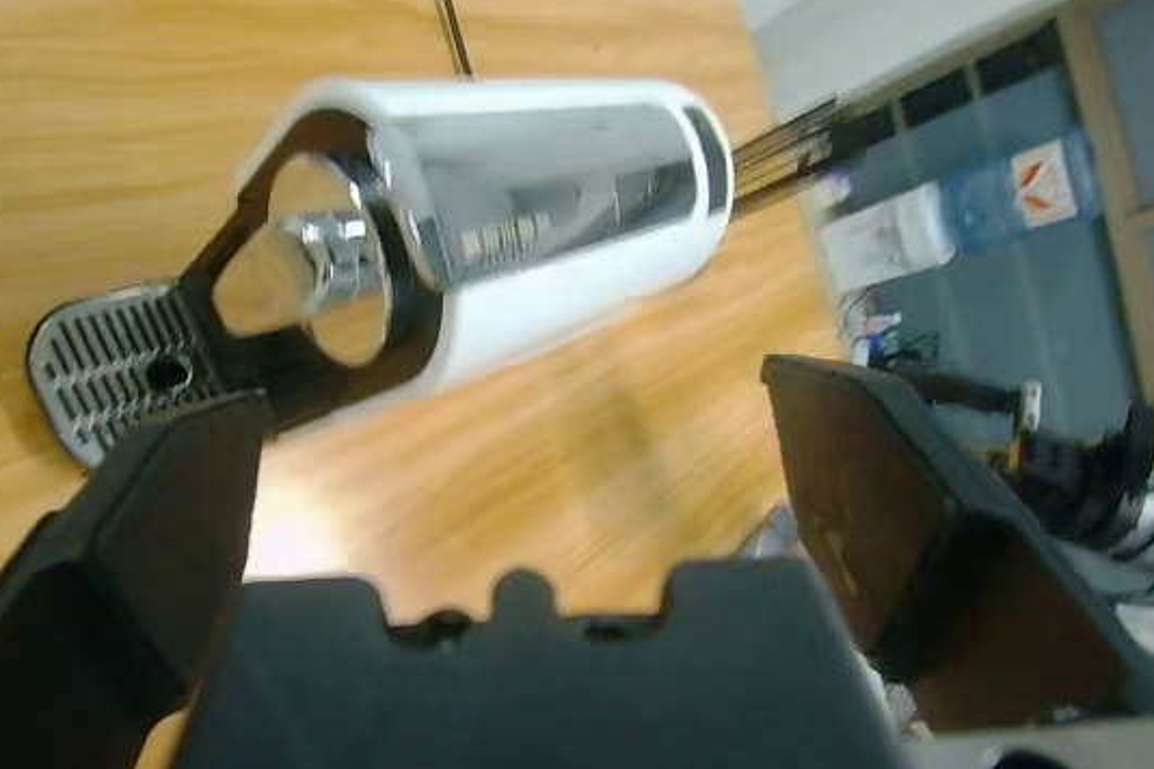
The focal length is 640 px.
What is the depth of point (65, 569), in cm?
7.2
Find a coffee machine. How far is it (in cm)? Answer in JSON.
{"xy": [426, 236], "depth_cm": 18.1}
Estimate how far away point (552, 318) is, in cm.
23.1
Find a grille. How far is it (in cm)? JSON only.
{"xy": [119, 357], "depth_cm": 29.7}
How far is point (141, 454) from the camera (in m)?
0.087
